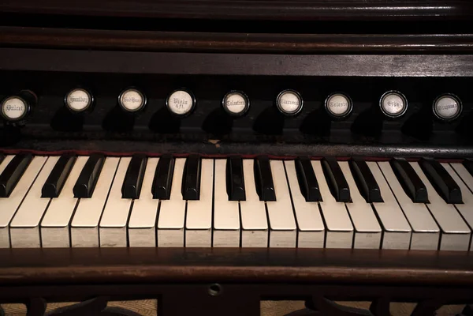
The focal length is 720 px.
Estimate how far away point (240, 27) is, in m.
0.629
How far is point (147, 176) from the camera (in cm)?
62.4
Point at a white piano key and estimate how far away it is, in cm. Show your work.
Position in the image: (61, 212)
Opposite edges: (48, 247), (80, 156)
Size in pixels = √((80 - 48)² + (247 - 156)²) = 96 px
Physical size ≈ 7.6 cm
Depth = focal length × physical size / size in pixels = 720 × 7.6 / 96 = 57.0 cm
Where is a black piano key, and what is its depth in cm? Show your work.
Position in the image: (441, 181)
Opposite edges: (423, 158), (459, 202)
Size in pixels = √((459 - 423)² + (202 - 158)²) = 57 px
Physical size ≈ 4.9 cm
Depth = focal length × physical size / size in pixels = 720 × 4.9 / 57 = 61.9 cm
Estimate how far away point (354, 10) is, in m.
0.606
